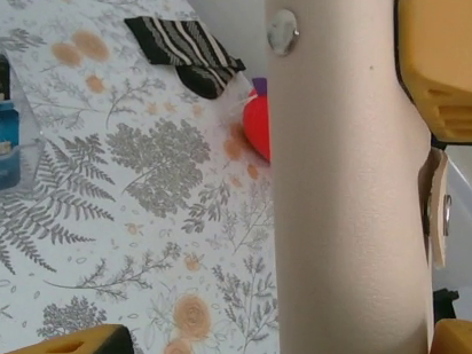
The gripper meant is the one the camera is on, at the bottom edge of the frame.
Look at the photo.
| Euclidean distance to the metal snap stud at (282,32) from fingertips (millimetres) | 62 |
